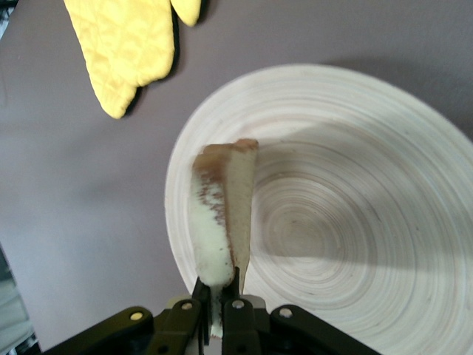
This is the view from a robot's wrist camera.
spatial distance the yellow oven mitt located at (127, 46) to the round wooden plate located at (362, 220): 30.1 cm
